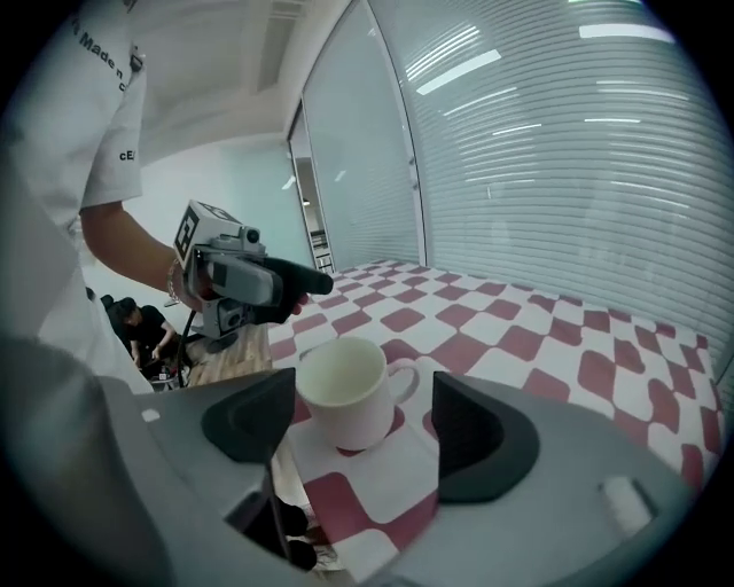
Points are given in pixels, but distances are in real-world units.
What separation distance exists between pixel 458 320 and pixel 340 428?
11.50 inches

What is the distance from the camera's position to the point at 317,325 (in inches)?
15.63

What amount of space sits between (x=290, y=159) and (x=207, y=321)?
261.6cm

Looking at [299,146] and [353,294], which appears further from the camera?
[299,146]

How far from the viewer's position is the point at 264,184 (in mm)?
1839

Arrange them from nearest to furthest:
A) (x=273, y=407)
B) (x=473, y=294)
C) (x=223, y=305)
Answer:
(x=273, y=407) < (x=223, y=305) < (x=473, y=294)

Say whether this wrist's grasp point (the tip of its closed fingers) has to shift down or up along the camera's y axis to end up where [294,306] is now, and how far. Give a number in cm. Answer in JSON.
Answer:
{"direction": "up", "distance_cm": 3.1}

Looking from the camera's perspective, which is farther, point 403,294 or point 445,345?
point 403,294

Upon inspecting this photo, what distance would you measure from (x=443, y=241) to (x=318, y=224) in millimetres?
2187

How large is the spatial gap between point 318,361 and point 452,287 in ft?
1.401

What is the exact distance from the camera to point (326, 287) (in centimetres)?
21.5

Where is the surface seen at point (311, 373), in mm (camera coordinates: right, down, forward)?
(-51, 78, 149)

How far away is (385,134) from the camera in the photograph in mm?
603

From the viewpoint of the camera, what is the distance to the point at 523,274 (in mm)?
384

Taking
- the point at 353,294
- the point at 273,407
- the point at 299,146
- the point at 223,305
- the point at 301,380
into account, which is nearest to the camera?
the point at 273,407

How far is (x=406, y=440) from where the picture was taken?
145mm

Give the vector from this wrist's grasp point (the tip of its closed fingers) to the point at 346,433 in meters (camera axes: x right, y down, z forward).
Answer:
(-0.009, 0.069, 0.015)

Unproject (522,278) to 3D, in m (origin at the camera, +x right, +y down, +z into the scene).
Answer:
(0.440, -0.033, 0.389)

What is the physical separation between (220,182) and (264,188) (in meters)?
0.565

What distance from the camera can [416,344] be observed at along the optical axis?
11.15 inches

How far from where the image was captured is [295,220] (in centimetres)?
218.9

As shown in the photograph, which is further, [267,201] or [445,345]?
[267,201]

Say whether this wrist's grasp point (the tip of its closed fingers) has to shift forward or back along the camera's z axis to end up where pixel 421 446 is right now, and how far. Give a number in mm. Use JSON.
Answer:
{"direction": "forward", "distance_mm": 30}

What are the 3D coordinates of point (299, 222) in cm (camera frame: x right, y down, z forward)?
(-91.0, -92.4, 223.2)

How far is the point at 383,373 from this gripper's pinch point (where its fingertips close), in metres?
0.035

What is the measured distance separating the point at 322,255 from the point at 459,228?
7.774 feet

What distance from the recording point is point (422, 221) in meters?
0.626
